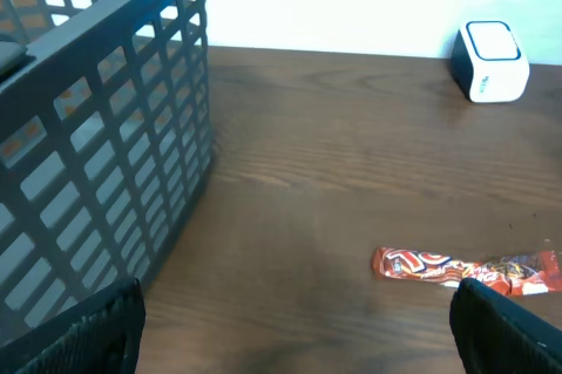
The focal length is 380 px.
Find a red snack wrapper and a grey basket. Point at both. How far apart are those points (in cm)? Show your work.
Red snack wrapper: at (520, 274), depth ~ 38.1 cm
Grey basket: at (63, 128), depth ~ 19.7 cm
Difference across the image ~ 37.1 cm
Depth difference = 38.1 - 19.7 = 18.4 cm
Distance = sqrt(difference across the image**2 + depth difference**2) = sqrt(37.1**2 + 18.4**2) = 41.4 cm
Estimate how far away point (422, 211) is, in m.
0.439
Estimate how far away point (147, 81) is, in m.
0.265
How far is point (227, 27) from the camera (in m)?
0.693
